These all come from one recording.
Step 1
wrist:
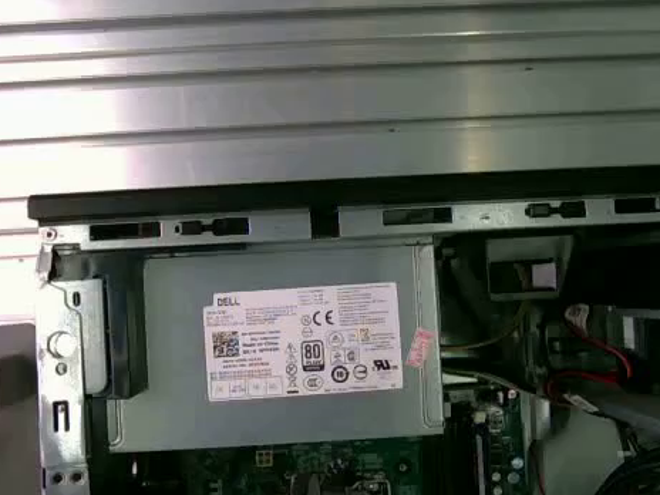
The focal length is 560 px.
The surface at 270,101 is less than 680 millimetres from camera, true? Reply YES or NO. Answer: YES.
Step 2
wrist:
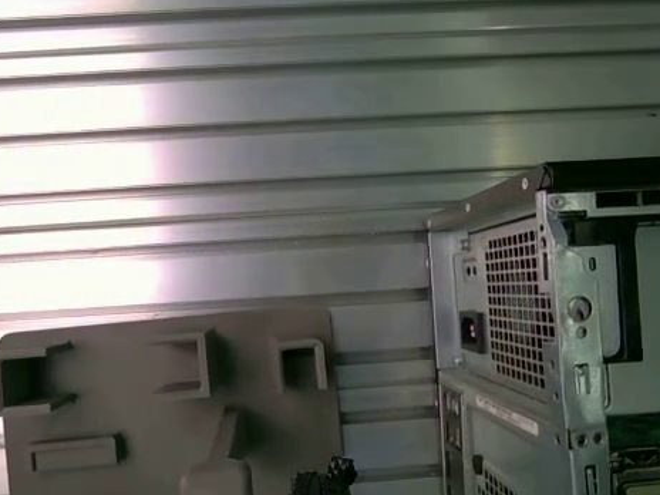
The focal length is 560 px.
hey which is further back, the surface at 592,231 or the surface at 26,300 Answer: The surface at 26,300.
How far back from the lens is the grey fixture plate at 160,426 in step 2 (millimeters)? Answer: 352 millimetres.
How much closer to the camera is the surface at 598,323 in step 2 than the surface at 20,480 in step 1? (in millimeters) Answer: 126 millimetres.
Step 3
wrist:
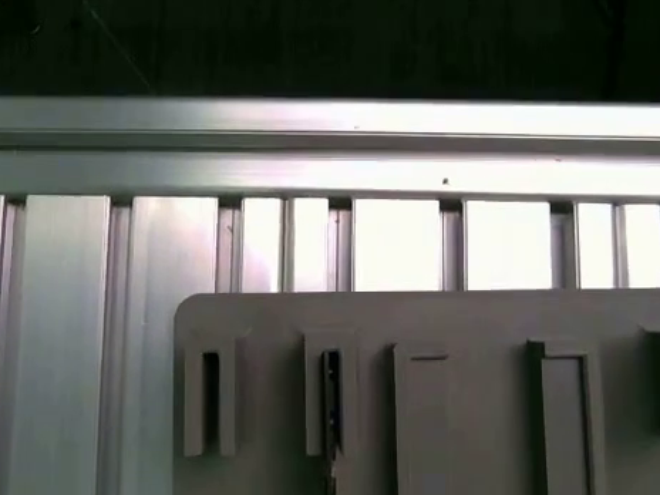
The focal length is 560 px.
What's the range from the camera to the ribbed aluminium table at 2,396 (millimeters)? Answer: 185 millimetres.
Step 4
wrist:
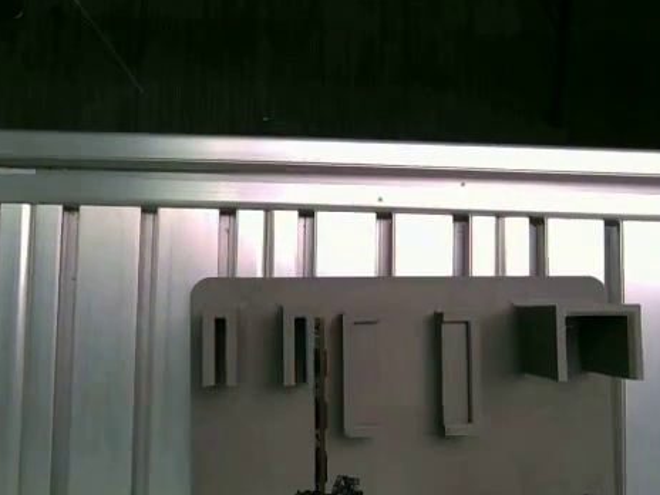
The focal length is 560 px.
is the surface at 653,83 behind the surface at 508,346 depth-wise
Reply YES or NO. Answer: YES.
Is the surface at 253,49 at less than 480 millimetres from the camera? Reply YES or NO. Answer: NO.
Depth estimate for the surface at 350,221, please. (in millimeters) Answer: 286 millimetres.
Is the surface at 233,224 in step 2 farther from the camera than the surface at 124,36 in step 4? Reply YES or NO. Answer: NO.
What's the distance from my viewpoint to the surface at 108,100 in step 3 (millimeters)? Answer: 199 millimetres.
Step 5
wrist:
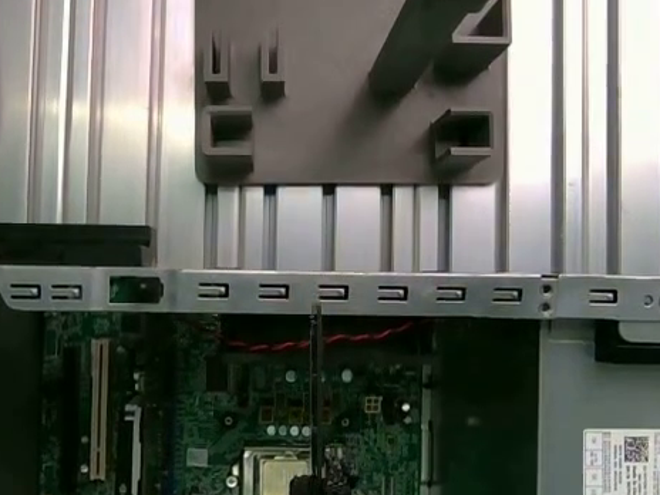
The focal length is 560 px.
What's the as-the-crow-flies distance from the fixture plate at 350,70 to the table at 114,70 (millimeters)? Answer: 159 millimetres.
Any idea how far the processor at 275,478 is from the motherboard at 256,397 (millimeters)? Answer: 52 millimetres.
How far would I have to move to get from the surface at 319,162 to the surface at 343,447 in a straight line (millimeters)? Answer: 186 millimetres.
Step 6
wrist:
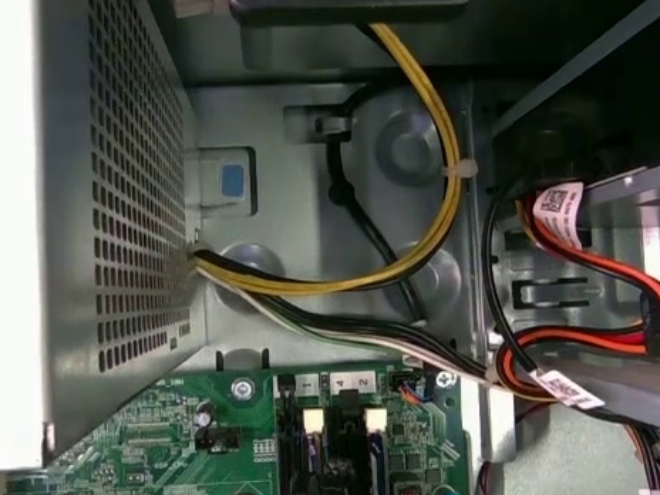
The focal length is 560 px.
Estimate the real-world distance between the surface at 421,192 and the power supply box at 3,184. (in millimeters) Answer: 179 millimetres.
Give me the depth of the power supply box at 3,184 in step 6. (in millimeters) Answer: 60 millimetres.
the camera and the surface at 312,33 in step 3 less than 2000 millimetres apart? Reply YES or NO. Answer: YES.
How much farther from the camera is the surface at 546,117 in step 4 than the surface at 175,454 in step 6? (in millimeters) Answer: 952 millimetres.
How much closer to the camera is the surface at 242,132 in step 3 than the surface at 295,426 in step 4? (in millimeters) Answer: 66 millimetres.
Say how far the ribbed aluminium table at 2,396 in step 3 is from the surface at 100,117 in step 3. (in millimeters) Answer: 104 millimetres.
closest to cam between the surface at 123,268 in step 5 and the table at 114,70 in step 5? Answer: The surface at 123,268 in step 5.
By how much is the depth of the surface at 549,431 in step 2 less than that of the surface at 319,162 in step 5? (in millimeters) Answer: 153 millimetres.
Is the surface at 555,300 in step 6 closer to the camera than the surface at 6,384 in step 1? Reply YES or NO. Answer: YES.
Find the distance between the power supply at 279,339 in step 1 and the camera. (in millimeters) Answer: 221 millimetres.
